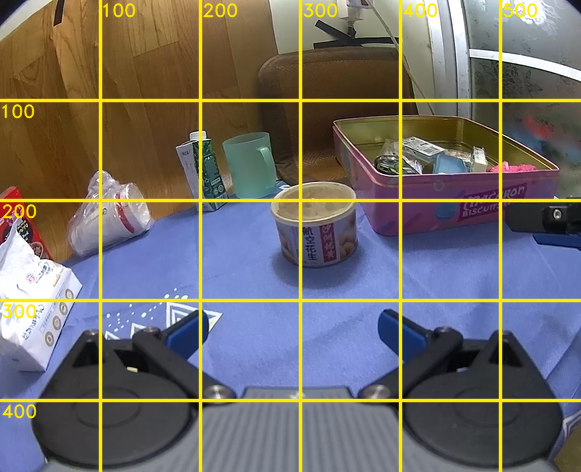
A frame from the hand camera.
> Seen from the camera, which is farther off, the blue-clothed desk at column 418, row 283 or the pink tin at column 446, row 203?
The pink tin
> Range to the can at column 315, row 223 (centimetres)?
22.8 cm
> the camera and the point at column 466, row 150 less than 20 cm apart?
No
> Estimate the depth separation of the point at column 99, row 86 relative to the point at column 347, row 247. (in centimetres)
6.4 cm
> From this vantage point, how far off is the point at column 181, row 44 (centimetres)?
34.1 cm
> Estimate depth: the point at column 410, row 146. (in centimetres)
41.4 cm
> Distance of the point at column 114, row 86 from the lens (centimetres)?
33.3 cm
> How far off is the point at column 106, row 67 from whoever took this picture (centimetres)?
30.4 cm
